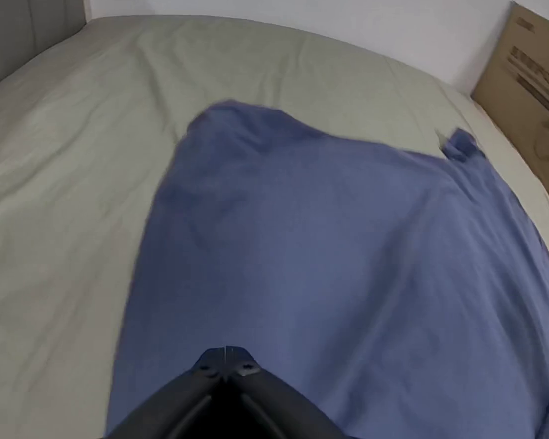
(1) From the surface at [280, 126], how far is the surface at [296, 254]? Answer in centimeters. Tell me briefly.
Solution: approx 17.1 centimetres
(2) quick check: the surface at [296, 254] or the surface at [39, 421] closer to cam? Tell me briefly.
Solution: The surface at [39, 421] is the nearer one.
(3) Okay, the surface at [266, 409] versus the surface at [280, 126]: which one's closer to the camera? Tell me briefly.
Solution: Looks like the surface at [266, 409].
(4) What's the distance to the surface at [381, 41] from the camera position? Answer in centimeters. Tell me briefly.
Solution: Looks like 85.2 centimetres.
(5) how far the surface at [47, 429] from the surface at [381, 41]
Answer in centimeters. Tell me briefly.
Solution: I get 119.6 centimetres.
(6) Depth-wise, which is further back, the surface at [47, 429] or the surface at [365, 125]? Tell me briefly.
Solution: I'd go with the surface at [365, 125].
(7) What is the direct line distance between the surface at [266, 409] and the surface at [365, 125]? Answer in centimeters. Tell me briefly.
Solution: approx 44.5 centimetres
